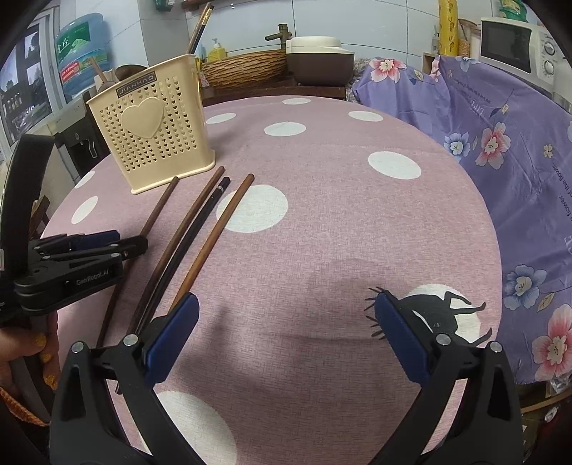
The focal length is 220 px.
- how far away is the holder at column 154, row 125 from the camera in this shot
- 0.201 metres
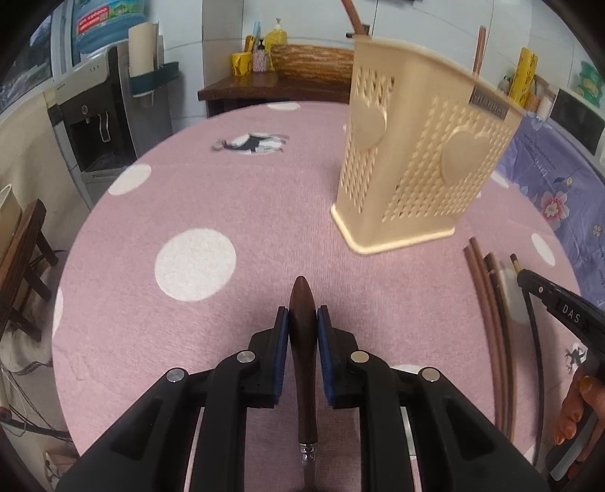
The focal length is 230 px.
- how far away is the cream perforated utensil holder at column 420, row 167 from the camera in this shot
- 0.123 metres
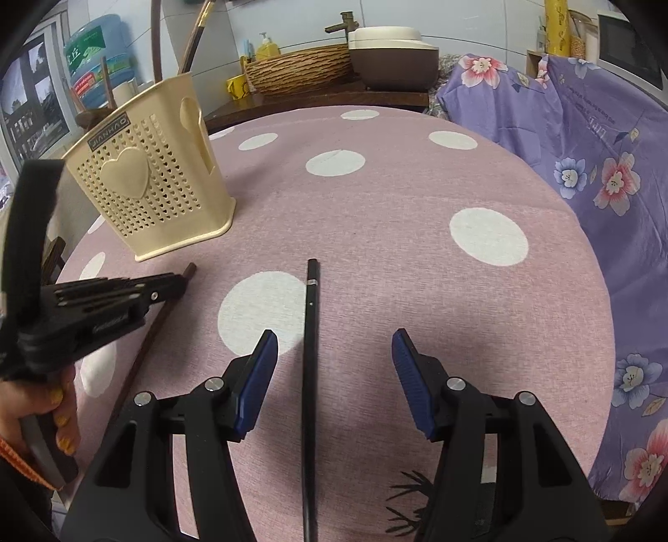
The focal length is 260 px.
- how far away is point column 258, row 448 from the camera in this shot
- 0.109 metres
